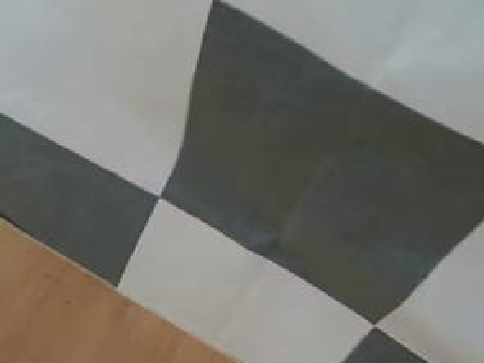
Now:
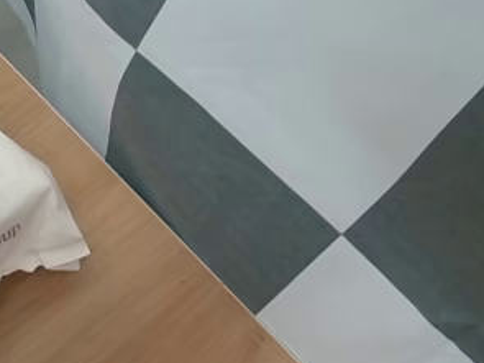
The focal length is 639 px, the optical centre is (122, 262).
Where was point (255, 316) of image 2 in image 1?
[116, 287]
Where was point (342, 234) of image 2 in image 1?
[159, 196]
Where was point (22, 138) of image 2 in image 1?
out of view
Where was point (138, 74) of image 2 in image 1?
out of view
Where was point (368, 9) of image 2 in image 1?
[109, 11]
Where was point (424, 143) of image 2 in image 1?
[183, 103]
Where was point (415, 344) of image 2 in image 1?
[241, 269]
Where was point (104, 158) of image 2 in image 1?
out of view
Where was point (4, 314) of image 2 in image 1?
out of view
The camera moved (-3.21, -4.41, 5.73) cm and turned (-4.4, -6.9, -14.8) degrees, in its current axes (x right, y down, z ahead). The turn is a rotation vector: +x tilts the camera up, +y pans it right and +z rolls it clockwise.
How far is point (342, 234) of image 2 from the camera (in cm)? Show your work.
Match in image 1: (159, 196)
Lens distortion: small
With the camera's turn undone = (159, 196) rotated by (4.4, 6.9, 14.8) degrees = (260, 167)
Disparity in x = 260 − 342 = -82 px
Pixels from centre = 260 − 122 = 138 px
Depth = (focal length × move right − pixels from centre × move ahead) / disparity = (639 × (-3.21) − 138 × 5.73) / (-82) = (-2051.19 − 790.74) / (-82) = -2841.93 / (-82) = 34.7 cm
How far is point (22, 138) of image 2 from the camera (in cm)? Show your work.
Match in image 1: out of view, so can't triangulate
Depth ≈ 41.4 cm
